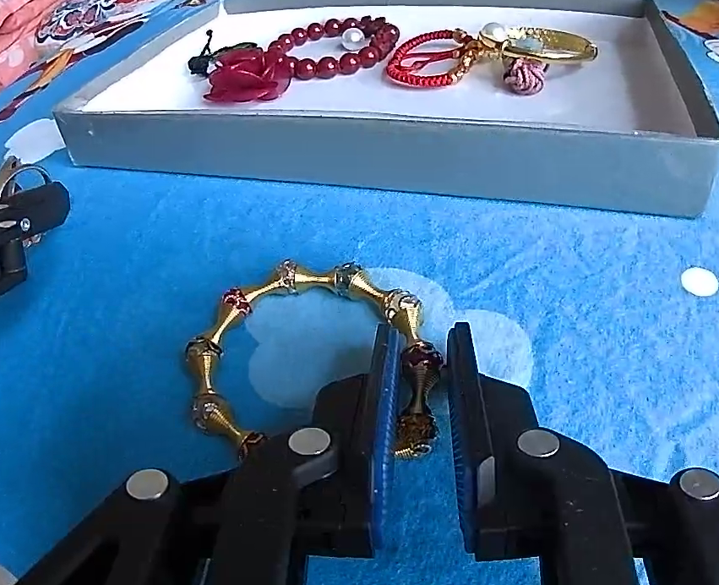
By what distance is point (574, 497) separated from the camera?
0.208ft

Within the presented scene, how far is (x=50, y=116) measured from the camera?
0.309m

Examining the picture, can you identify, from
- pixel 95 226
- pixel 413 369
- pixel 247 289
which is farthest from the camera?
pixel 95 226

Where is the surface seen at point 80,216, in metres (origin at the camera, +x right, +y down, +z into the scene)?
(-0.126, -0.029, 0.209)

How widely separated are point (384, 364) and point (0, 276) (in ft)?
0.411

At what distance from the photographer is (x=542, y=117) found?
206 mm

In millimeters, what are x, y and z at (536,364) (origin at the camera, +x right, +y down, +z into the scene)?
(45, 19, 128)

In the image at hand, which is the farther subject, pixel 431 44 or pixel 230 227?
pixel 431 44

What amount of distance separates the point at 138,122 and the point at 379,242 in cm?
12.0

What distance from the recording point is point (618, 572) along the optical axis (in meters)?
0.051

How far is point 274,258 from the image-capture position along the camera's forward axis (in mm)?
172

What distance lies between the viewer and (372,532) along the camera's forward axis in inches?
2.72

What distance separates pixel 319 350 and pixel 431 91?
0.494 ft

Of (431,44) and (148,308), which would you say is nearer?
(148,308)

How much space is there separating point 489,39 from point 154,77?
0.198 meters

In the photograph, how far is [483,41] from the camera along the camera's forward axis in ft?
0.769

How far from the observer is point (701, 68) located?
9.09 inches
